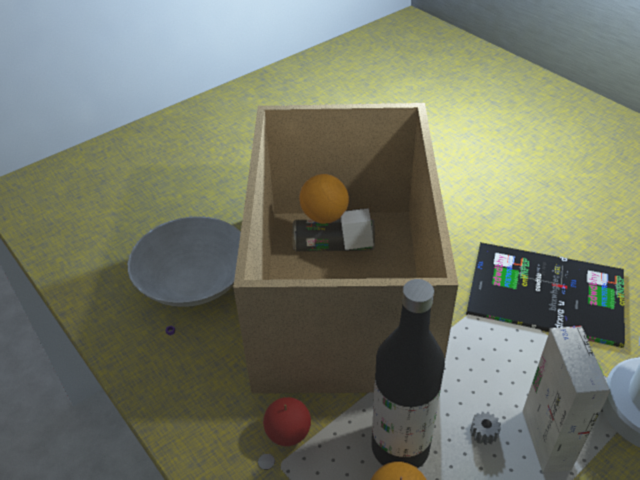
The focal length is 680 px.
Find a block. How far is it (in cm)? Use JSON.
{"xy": [357, 229], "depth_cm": 103.7}
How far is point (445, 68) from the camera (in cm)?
155.2
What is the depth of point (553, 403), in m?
0.790
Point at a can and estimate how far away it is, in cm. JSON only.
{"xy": [322, 236], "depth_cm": 109.3}
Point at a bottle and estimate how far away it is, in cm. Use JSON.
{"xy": [407, 382], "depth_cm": 71.8}
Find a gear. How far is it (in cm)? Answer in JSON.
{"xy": [482, 425], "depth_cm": 88.7}
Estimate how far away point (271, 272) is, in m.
1.098
